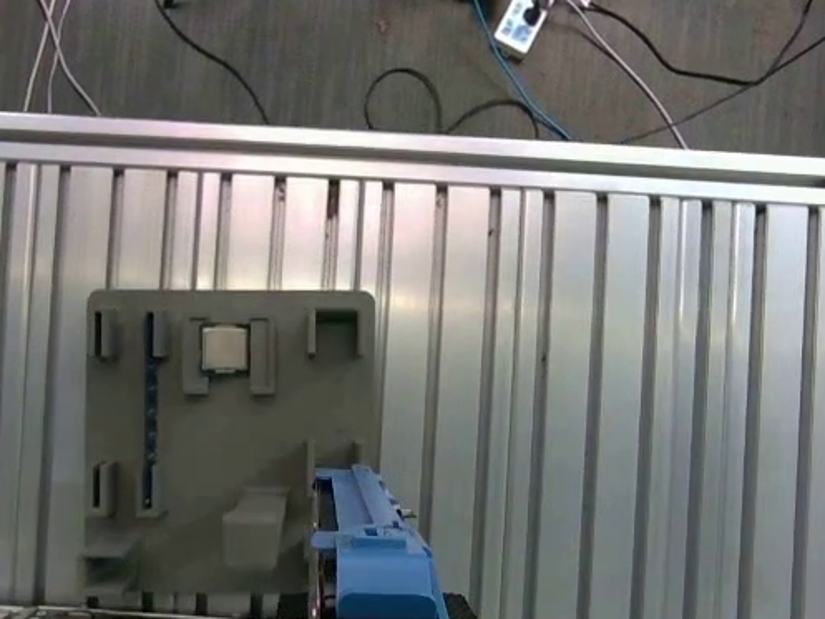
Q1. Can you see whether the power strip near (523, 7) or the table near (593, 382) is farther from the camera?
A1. The power strip

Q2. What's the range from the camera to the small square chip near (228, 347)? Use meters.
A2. 0.466 m

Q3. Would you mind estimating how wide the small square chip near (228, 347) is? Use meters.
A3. 0.032 m

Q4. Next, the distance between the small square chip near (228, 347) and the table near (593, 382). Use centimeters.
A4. 26.8 cm

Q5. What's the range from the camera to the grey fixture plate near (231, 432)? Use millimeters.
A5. 473 mm

